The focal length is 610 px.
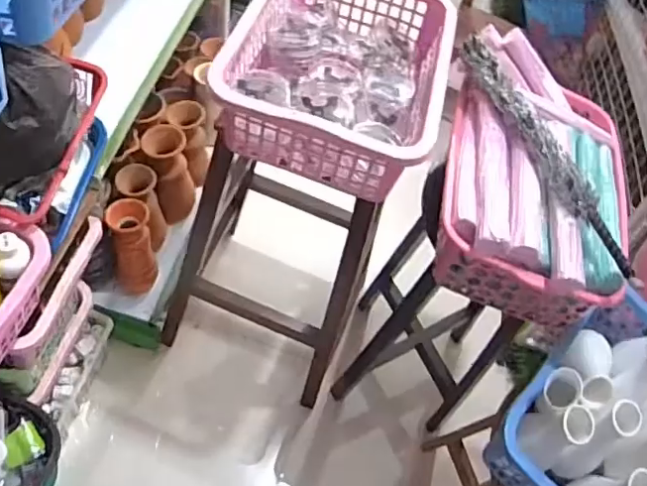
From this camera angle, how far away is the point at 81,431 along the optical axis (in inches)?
52.09

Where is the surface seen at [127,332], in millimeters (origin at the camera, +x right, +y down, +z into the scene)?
(-469, 222, 1413)

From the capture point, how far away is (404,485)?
1384 millimetres

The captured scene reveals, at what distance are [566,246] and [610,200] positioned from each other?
19.5 cm

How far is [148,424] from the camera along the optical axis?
1.413 metres

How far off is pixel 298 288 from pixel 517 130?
866 mm

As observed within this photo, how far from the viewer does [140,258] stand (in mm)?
1317

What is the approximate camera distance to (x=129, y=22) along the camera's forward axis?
1.216 meters

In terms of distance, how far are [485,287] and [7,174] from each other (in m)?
0.703

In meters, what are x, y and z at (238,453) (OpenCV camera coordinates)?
(-0.182, 0.506, 1.396)

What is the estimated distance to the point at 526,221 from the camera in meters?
0.809

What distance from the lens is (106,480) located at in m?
1.318

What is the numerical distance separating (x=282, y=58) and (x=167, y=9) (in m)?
0.496

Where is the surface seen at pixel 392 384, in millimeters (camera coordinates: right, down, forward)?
(190, 357, 1535)

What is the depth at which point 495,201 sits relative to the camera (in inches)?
32.68

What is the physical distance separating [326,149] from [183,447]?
91.7 centimetres

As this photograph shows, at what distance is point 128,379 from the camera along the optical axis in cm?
142.7
